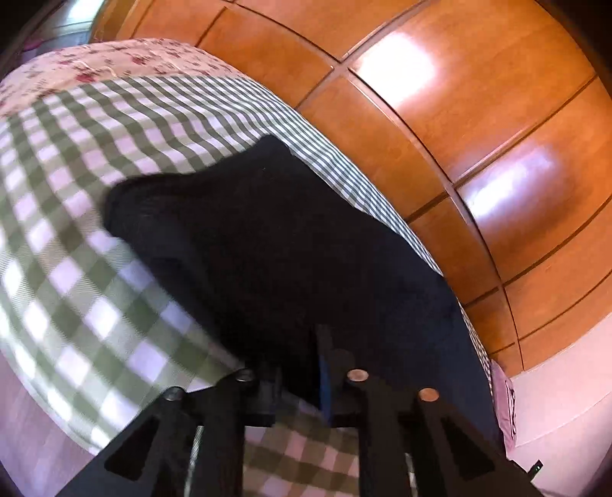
Q1. If you measured from the camera, would the spot at pixel (362, 163) or the spot at pixel (163, 137) be closer?
A1. That's the spot at pixel (163, 137).

Q2. How far from the spot at pixel (206, 318) is the spot at pixel (112, 212) (mm)?
A2. 89 mm or so.

Q3. Please tell me the depth of the spot at pixel (449, 167) as seen from the camera. [mm]
A3. About 442 mm.

Q4. Looking at this photo, would you say the spot at pixel (125, 335) is nearer to the camera than the spot at pixel (206, 318)?
A4. Yep

